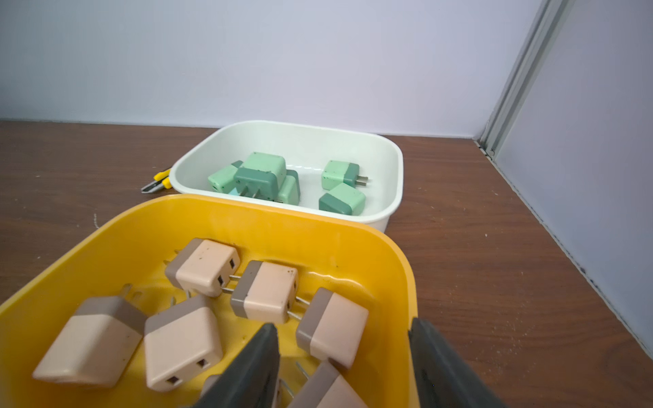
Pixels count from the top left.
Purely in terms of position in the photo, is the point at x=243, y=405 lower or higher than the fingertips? Lower
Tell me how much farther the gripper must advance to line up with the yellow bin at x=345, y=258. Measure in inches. 4.1 in
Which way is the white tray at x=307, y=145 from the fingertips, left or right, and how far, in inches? Left: 1.8 in
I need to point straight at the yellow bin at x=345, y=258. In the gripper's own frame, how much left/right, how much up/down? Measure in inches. Right: 0.3 in, down: 1.8 in
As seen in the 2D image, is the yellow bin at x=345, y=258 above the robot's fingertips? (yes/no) Yes
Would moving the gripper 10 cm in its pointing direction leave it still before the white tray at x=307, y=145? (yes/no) Yes
